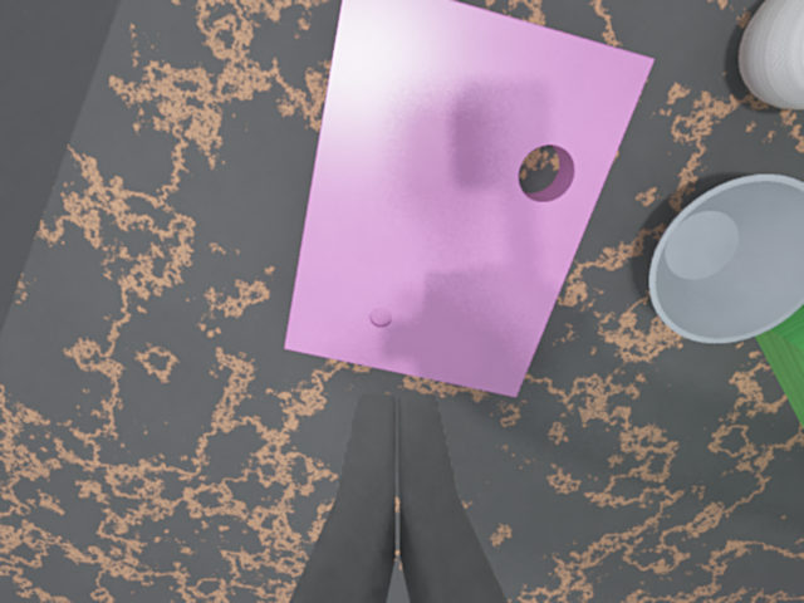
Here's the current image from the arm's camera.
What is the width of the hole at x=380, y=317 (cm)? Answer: Roughly 1.3 centimetres.
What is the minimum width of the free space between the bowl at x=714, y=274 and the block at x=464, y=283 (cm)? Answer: Roughly 3.5 centimetres.
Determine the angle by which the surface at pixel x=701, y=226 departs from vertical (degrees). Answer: Roughly 90 degrees.
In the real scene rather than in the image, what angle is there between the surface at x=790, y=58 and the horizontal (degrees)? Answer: Roughly 55 degrees.
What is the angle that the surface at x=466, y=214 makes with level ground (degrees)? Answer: Roughly 0 degrees.
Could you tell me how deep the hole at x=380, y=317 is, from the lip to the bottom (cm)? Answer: Roughly 0.3 centimetres.
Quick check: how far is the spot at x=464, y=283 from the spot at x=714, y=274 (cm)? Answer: Roughly 14.9 centimetres.
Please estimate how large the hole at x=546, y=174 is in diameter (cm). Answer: Roughly 2.8 centimetres.
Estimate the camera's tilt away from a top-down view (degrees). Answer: Roughly 23 degrees.
